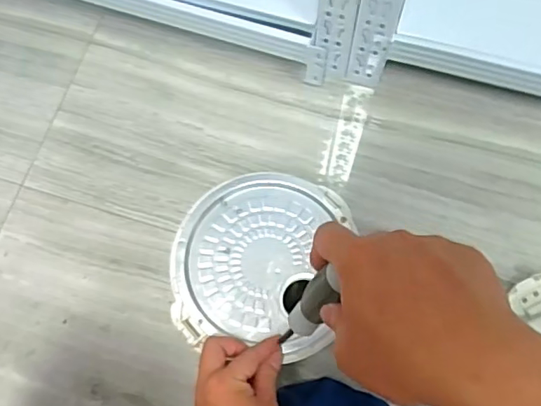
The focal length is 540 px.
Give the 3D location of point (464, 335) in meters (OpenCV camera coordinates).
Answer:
(0.085, 0.058, 0.238)

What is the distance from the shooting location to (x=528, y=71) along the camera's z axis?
82.8 centimetres

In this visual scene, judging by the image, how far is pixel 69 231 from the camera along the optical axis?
778 mm

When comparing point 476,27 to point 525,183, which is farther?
point 476,27

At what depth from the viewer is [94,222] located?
2.570 ft

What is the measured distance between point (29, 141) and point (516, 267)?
0.744m

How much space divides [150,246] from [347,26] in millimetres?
410

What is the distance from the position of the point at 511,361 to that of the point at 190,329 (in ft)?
1.221

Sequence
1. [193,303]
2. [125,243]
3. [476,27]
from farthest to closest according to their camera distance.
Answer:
[476,27] → [125,243] → [193,303]

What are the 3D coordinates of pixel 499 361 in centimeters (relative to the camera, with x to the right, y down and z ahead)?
(9.8, 6.8, 23.2)

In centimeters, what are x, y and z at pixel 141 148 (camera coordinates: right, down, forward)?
(-19.6, -8.3, 82.6)

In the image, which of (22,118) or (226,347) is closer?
(226,347)

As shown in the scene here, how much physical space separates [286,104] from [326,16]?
0.538 feet

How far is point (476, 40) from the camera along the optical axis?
1549 millimetres

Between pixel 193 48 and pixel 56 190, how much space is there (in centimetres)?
30.8

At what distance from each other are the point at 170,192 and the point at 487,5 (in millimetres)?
1143

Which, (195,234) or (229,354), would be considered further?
(195,234)

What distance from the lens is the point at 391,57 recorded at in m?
0.839

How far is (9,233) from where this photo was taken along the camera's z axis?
30.89 inches

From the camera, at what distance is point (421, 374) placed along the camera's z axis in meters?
0.245

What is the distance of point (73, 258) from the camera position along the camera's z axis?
2.511 ft

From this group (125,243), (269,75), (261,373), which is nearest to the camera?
(261,373)

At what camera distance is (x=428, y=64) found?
2.768 ft
